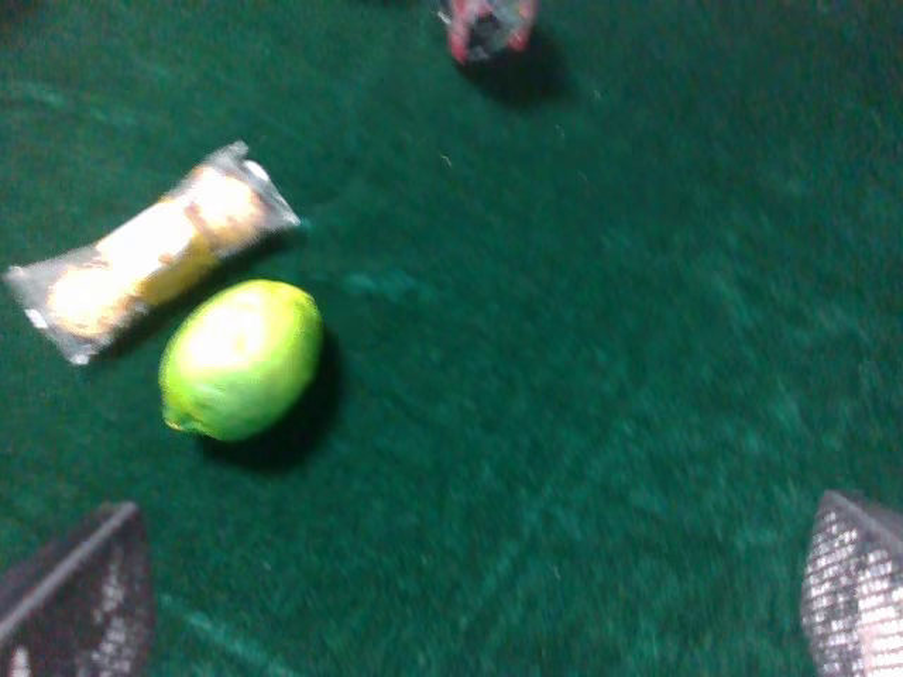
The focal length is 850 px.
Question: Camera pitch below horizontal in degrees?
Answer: 75

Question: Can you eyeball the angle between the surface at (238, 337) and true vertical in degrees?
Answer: 80

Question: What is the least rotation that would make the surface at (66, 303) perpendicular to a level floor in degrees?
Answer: 70

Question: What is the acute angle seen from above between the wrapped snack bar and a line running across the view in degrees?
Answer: 37

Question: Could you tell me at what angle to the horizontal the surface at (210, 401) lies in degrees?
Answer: 37

